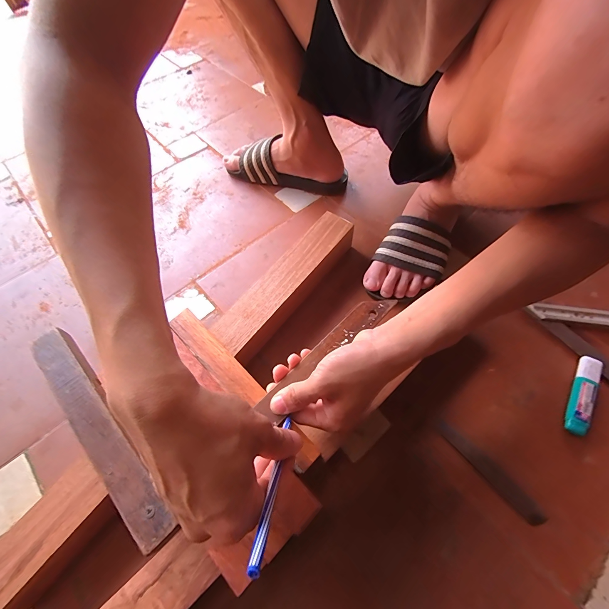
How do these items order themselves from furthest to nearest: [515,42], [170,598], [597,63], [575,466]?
[575,466]
[170,598]
[515,42]
[597,63]

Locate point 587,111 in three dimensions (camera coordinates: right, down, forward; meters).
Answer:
(0.118, -0.081, 0.125)

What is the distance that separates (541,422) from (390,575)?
0.261m

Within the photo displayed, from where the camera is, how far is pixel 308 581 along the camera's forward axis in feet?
1.044

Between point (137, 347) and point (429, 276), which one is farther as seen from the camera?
point (429, 276)

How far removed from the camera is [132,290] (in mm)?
174

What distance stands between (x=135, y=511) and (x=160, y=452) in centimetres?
13.6

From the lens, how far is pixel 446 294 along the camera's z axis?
0.288 m

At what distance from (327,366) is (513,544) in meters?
0.295

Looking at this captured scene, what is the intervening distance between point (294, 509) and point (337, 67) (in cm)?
53.5

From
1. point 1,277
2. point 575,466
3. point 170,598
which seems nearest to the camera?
point 170,598

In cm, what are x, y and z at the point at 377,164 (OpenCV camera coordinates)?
(15.7, -30.3, 64.6)

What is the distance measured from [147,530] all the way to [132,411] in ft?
0.499

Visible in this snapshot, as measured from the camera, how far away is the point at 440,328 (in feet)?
0.866

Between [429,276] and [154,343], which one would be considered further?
[429,276]

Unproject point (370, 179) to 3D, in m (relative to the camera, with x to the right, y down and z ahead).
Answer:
(0.137, -0.261, 0.623)

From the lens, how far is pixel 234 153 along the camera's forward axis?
626 millimetres

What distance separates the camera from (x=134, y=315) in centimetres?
17.1

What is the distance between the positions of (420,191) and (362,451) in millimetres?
379

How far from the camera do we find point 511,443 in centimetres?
37.3

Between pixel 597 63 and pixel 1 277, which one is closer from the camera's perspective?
pixel 597 63

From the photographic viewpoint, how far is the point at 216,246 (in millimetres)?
549

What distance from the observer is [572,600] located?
0.995 ft
